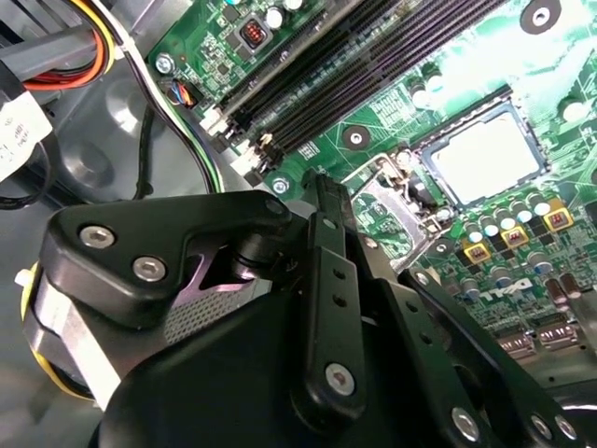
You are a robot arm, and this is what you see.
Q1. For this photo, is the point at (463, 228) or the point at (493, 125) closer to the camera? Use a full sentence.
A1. Between the point at (493, 125) and the point at (463, 228), the nearer to the camera turns out to be the point at (493, 125).

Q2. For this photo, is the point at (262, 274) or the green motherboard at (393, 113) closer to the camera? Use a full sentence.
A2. Between the green motherboard at (393, 113) and the point at (262, 274), the nearer to the camera turns out to be the point at (262, 274).

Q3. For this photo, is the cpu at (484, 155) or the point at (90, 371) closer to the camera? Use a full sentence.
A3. Between the point at (90, 371) and the cpu at (484, 155), the nearer to the camera turns out to be the point at (90, 371).

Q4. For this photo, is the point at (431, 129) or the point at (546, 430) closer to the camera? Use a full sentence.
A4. Between the point at (546, 430) and the point at (431, 129), the nearer to the camera turns out to be the point at (546, 430).

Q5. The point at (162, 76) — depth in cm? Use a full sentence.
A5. In this image, the depth of the point at (162, 76) is roughly 15.5 cm.

